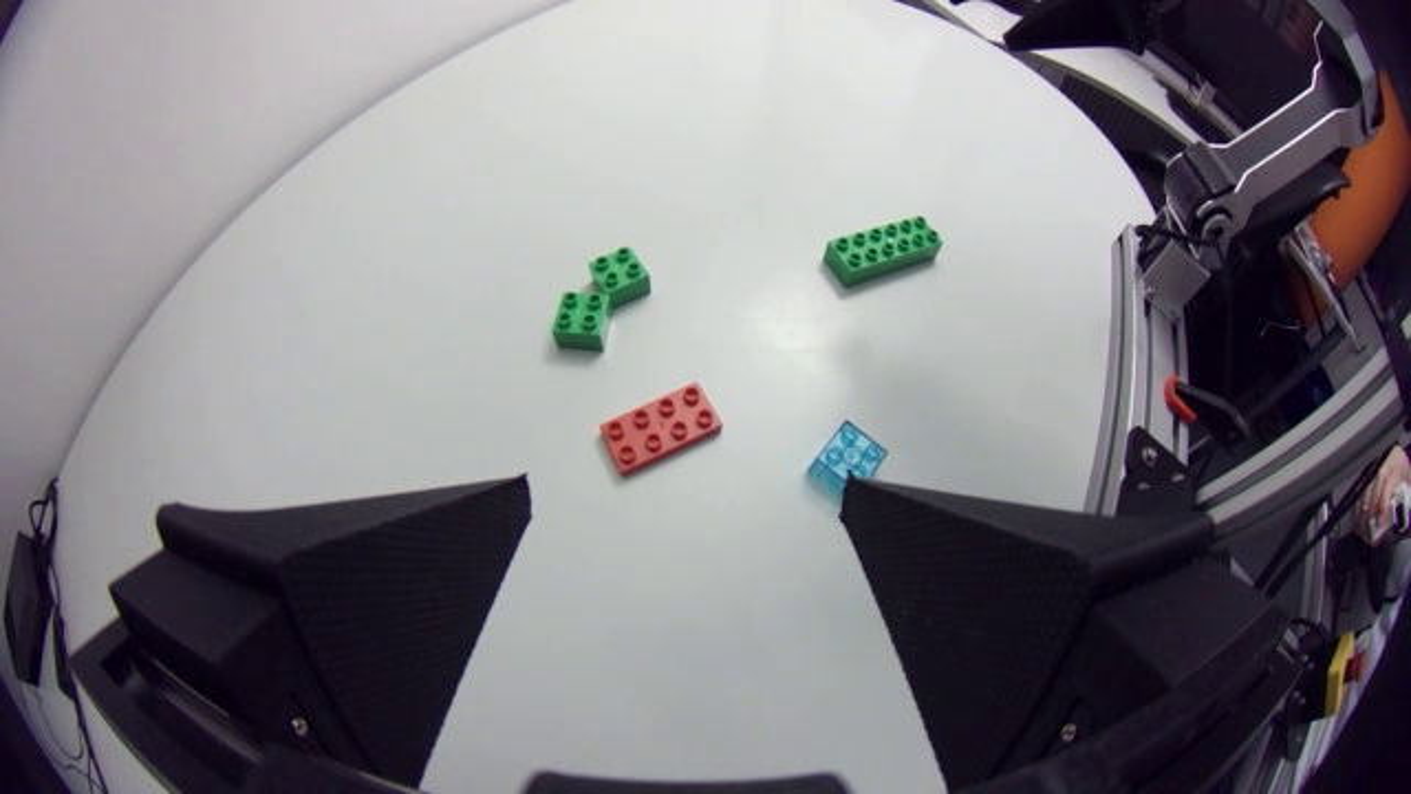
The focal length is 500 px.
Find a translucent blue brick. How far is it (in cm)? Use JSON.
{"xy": [854, 453], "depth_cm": 25.8}
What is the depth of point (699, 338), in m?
0.320
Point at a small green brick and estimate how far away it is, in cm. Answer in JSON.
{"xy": [620, 274], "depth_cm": 32.4}
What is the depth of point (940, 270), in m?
0.354
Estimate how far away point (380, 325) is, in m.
0.330
